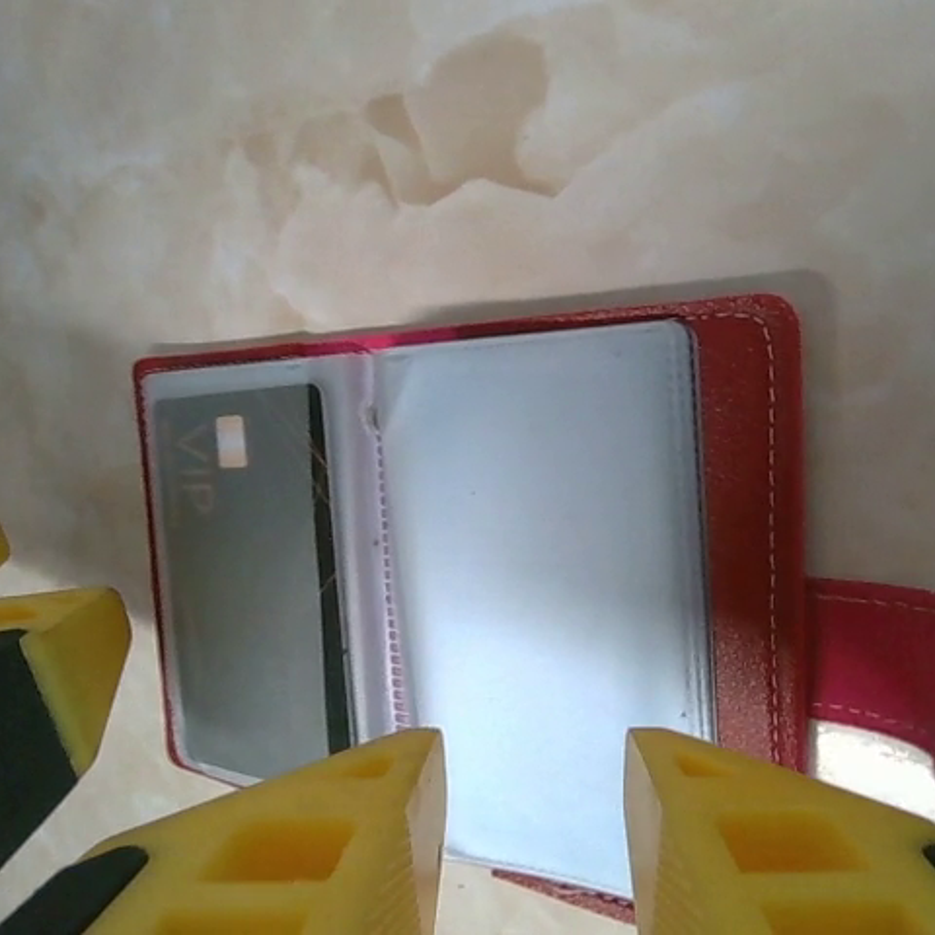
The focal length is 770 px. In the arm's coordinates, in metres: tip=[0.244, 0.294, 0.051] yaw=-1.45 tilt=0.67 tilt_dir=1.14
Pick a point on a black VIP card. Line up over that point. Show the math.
Black VIP card: pixel (242, 478)
Going straight down, the gripper lands at: (668, 664)
Error right in the image ≈ -0.106 m
Error up in the image ≈ 0.024 m
Image right, in the arm's axes = (cos(yaw), sin(yaw)) = (cos(-1.45), sin(-1.45)) = (0.121, -0.993)
Image up, in the arm's axes = (-sin(yaw), cos(yaw)) = (0.993, 0.121)
Move = error right × image right + error up × image up = -0.106 × (0.121, -0.993) + 0.024 × (0.993, 0.121) = (0.011, 0.108) m
Goal = tip + move = (0.244, 0.294) + (0.011, 0.108) = (0.255, 0.402) m
Length of the move = √(0.011² + 0.108²) = 0.109 m
Lined up before the move (within 0.02 m)? 0.109 ≥ 0.02, so no
